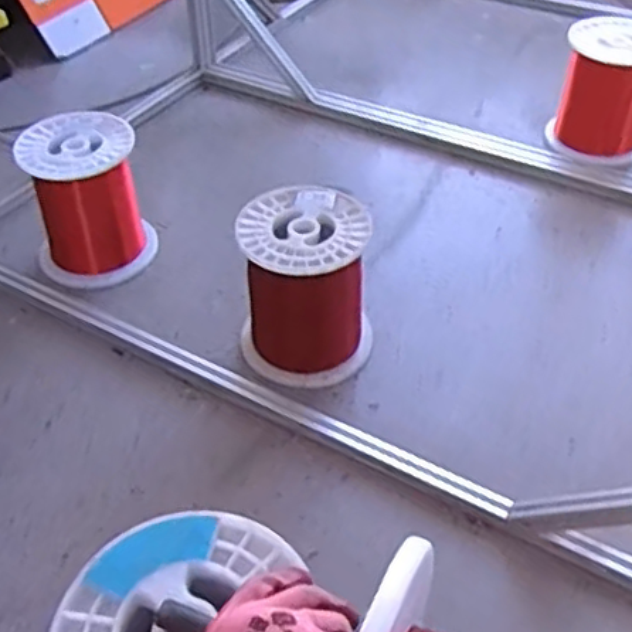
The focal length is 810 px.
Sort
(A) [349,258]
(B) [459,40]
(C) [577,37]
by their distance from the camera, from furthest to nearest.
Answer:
(B) [459,40], (C) [577,37], (A) [349,258]

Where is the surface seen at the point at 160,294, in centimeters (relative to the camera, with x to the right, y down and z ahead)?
(-27.0, -3.9, 141.3)

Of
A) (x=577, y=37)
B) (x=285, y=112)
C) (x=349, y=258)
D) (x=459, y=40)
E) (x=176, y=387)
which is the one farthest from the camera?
(x=459, y=40)

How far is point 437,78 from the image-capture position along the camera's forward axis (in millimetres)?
1990

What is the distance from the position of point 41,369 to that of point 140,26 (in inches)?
48.56

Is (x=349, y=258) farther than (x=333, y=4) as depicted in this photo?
No

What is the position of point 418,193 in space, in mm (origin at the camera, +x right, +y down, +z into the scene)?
(202, -242, 1592)

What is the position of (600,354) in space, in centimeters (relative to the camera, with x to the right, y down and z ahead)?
(46.1, 6.2, 133.1)

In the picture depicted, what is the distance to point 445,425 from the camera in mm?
1224

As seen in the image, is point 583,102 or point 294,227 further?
point 583,102

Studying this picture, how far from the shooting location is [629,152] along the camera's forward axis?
1.67 m

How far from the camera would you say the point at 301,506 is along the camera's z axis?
108.4cm

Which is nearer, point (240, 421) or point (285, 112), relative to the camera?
point (240, 421)

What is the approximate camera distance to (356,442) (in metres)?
1.14

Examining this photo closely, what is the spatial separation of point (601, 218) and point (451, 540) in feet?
2.56

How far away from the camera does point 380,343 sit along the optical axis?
131.2cm

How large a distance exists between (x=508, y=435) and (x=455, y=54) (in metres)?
1.23

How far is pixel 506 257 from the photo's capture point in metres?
1.47

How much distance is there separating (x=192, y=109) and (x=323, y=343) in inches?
34.15

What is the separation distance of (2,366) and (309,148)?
2.533 ft

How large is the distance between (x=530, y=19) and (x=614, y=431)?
1.36 meters

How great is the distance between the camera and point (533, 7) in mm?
2205

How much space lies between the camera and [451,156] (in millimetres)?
1675
